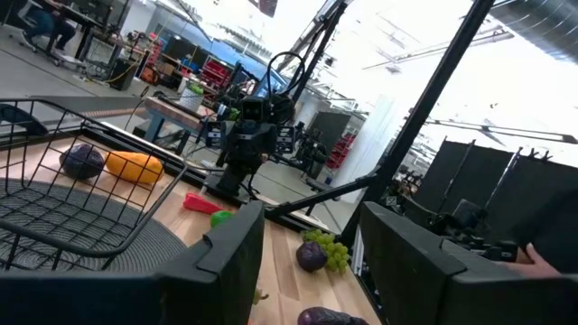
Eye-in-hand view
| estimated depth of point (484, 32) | 3.16 m |
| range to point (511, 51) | 3.04 m |
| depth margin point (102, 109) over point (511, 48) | 0.57 m |
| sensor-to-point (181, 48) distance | 4.63 m |
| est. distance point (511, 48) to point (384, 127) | 1.78 m |
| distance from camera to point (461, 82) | 4.05 m |
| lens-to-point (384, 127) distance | 4.40 m |
